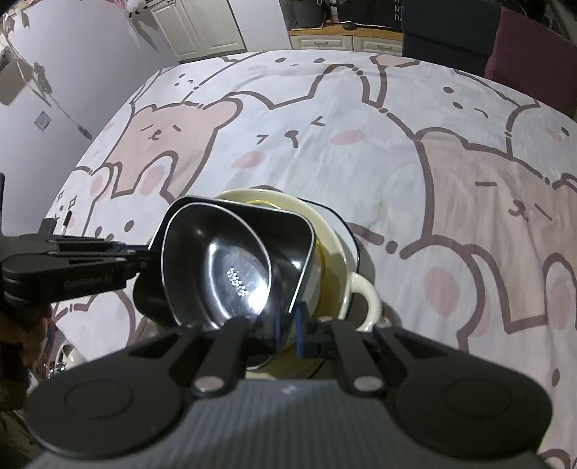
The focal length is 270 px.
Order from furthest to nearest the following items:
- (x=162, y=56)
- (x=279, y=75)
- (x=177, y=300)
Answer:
(x=162, y=56) → (x=279, y=75) → (x=177, y=300)

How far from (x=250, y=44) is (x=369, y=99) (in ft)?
7.166

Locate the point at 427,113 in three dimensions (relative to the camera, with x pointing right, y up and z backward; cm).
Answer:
(21.3, 20.2, -33.8)

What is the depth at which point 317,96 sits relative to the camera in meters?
0.397

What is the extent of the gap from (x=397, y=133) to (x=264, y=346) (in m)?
0.347

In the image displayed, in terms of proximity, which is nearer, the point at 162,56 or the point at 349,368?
the point at 349,368

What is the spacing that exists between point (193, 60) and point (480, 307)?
10.088 feet

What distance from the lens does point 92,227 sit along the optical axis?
15.55 inches

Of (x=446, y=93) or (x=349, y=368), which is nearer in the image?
(x=349, y=368)

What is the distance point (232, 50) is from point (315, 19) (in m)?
0.892

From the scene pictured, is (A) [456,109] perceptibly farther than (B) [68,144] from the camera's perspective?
No

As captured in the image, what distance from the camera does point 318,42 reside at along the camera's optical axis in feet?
5.482

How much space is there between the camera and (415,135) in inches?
12.77

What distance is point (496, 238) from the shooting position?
0.793 feet

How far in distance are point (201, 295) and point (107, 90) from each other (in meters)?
1.076

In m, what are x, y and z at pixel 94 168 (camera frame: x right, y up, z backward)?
(-0.444, 0.177, -0.479)

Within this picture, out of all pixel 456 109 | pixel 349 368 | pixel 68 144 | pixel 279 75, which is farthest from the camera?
pixel 68 144

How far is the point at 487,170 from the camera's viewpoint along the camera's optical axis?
0.278m

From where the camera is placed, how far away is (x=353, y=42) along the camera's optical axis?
61.50 inches

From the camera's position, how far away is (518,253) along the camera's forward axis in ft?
0.744

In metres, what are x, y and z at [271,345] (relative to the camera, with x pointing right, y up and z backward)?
(-0.006, -0.037, -0.096)

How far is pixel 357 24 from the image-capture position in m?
1.460

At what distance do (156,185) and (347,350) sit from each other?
412mm
